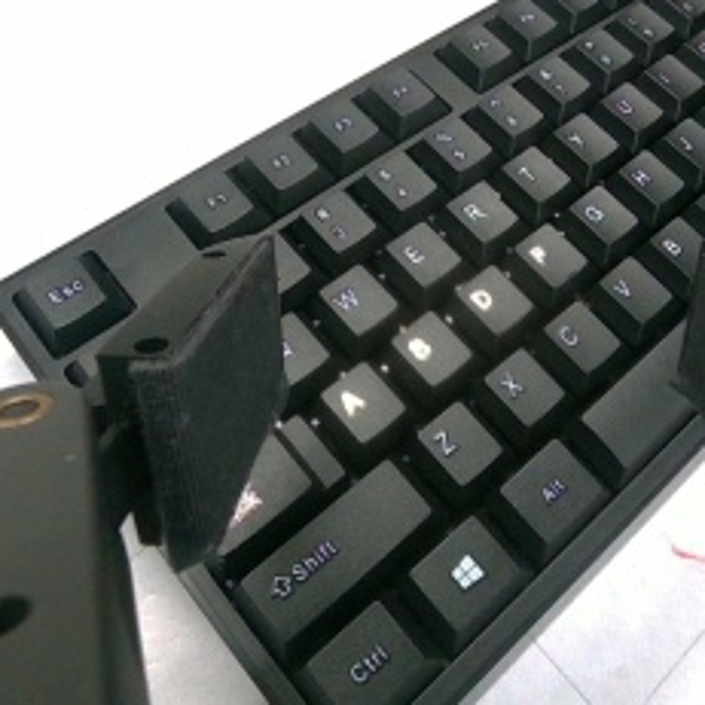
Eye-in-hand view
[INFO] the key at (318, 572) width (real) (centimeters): 1.6
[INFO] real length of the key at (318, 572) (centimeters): 3.8
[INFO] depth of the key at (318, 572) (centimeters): 12.2
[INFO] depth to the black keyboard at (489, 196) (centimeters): 16.1
